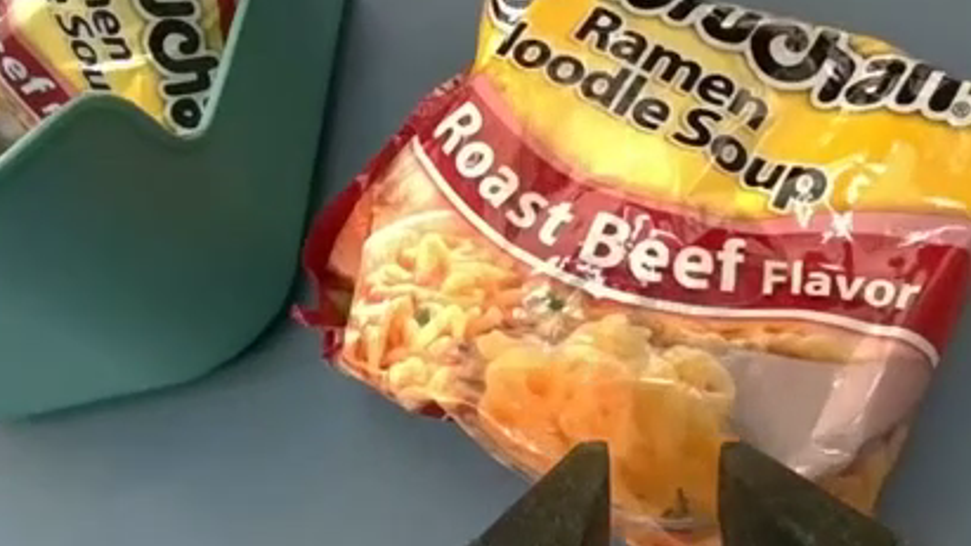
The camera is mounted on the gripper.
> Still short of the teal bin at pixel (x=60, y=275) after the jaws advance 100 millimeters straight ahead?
Nope.
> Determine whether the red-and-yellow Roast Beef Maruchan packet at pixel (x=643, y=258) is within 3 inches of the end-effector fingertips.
Yep.
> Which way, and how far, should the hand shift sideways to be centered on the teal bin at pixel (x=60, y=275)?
11.4 centimeters to the left.
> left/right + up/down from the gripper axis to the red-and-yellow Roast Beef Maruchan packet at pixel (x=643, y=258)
0.2 centimeters to the left, 2.6 centimeters up.
